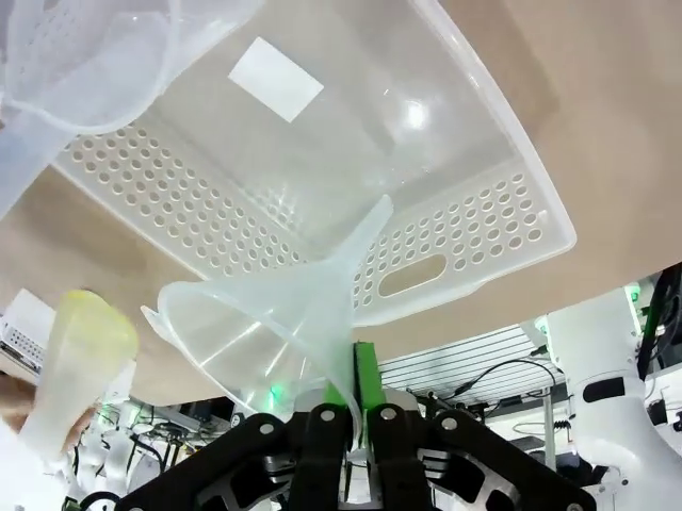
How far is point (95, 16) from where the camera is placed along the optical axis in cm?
17.8

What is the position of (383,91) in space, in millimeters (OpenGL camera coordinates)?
(23, 100, -211)

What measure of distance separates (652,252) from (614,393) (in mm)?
209

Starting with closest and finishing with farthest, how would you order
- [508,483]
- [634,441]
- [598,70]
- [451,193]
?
[508,483] < [598,70] < [451,193] < [634,441]

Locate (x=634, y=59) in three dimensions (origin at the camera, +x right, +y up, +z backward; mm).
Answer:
(169, 118, -155)

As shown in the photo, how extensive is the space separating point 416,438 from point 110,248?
396 mm

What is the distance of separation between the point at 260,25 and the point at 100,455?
2.626m

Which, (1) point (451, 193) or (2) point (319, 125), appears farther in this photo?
(1) point (451, 193)

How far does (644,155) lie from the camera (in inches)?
7.88

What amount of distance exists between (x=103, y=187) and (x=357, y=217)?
0.182 m

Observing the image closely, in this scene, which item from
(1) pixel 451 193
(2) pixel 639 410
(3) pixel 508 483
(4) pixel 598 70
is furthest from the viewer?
(2) pixel 639 410

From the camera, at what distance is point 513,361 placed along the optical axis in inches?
28.04

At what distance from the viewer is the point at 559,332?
486mm

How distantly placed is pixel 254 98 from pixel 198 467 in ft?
0.692

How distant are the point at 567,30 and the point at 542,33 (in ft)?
0.050

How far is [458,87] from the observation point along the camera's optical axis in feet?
0.658

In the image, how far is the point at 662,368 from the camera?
606 millimetres

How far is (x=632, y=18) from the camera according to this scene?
138mm

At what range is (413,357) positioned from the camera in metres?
0.749

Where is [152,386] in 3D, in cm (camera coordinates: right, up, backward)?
(-42.3, -27.8, -75.5)

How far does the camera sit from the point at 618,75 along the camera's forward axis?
0.167 metres

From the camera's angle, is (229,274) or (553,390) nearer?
(229,274)

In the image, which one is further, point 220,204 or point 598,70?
point 220,204
